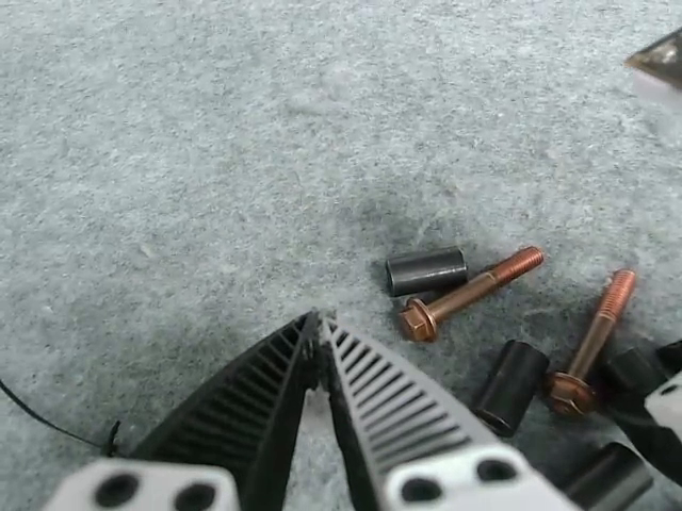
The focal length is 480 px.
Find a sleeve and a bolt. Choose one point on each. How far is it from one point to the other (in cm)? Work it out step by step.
Sleeve: at (426, 272), depth ≈ 20.6 cm
Bolt: at (469, 293), depth ≈ 20.3 cm
Difference in the image plane ≈ 2.0 cm
Depth difference = 20.6 - 20.3 = 0.3 cm
Straight-line distance = √(difference in the image plane² + depth difference²) = √(2.0² + 0.3²) = 2.0 cm
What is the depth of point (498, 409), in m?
0.171
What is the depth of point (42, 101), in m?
0.313
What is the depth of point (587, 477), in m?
0.159
